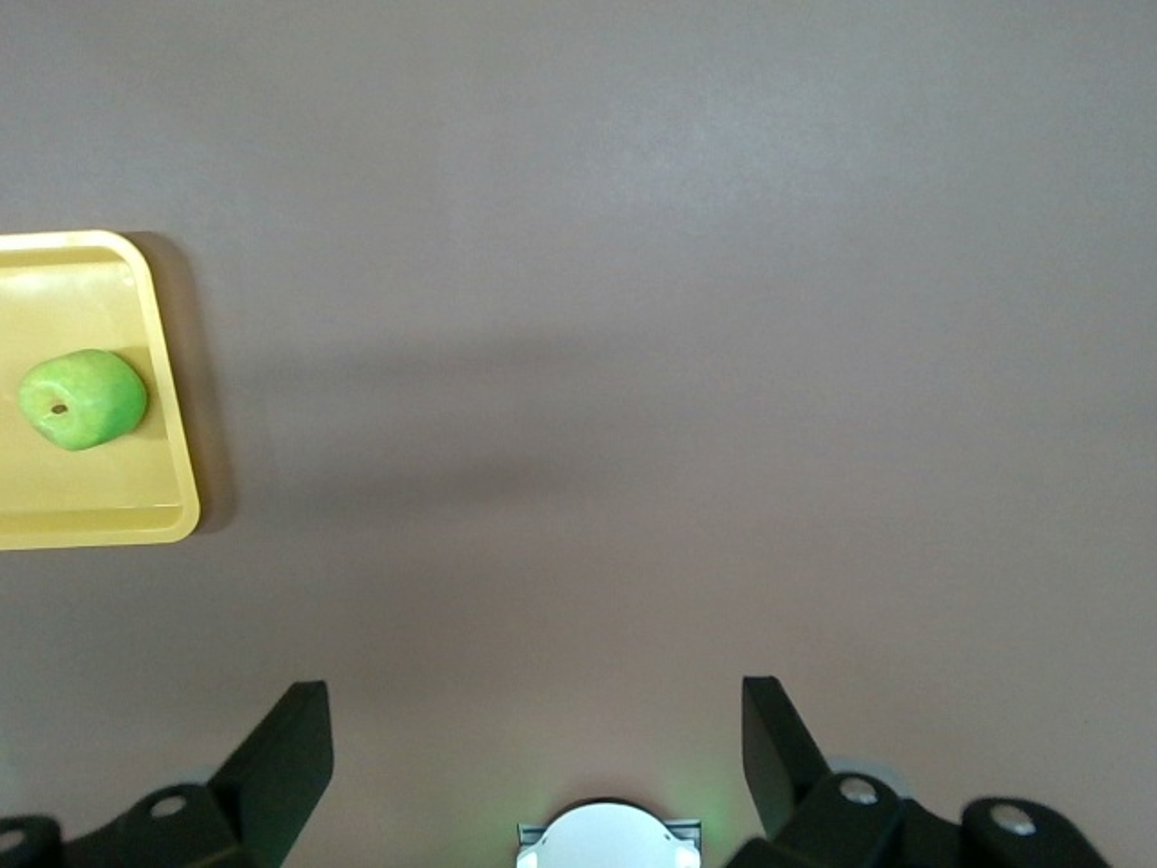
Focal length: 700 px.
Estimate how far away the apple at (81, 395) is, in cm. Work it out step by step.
Real size ≈ 7.2 cm
Opposite edges: (68, 355), (98, 444)
Size in pixels = √((98 − 68)² + (444 − 355)²) = 94 px
Depth = focal length × real size ÷ size in pixels = 700 × 7.2 ÷ 94 = 53.6 cm
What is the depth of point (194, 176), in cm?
55.1
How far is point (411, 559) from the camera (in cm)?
63.8
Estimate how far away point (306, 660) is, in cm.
67.2
